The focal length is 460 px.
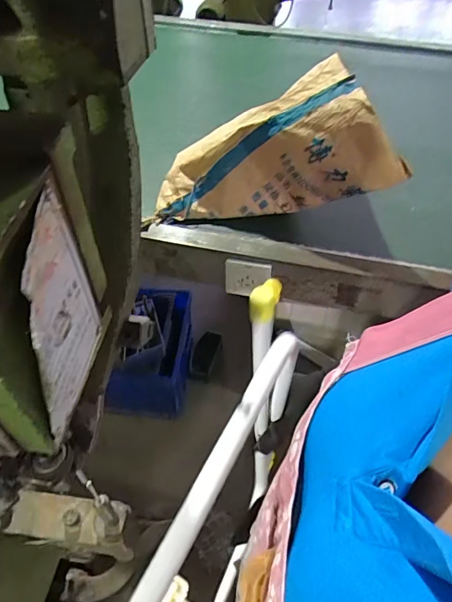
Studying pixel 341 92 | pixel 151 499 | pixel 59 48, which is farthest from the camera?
pixel 151 499

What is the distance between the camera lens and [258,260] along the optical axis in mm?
877

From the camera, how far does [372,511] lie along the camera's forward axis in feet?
0.759

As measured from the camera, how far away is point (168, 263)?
37.42 inches

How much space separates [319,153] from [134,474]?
1.140m

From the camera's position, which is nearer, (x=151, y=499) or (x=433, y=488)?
(x=433, y=488)

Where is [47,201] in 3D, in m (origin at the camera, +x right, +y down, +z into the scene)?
(-0.075, -0.041, 0.192)

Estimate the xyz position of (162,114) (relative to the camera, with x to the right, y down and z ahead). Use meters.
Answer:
(-0.171, -0.505, 1.240)

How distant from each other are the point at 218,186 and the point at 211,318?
90.3cm

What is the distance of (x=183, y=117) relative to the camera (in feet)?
4.297

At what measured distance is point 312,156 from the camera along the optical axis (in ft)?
2.719

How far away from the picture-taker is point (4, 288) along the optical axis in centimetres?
16.7

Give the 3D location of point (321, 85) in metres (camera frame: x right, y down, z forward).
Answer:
(0.177, -0.400, 0.852)

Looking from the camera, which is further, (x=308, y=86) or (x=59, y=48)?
(x=308, y=86)

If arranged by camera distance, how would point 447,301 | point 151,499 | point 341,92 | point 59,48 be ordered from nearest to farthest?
point 59,48, point 447,301, point 341,92, point 151,499

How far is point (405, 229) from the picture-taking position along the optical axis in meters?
0.969

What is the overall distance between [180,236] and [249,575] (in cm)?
71.4

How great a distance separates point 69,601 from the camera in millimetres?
1086

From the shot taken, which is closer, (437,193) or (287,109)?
(287,109)

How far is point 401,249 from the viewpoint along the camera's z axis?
0.954m

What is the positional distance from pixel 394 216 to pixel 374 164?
21.5 centimetres

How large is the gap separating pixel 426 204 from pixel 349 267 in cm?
28.2

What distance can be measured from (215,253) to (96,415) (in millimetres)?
573
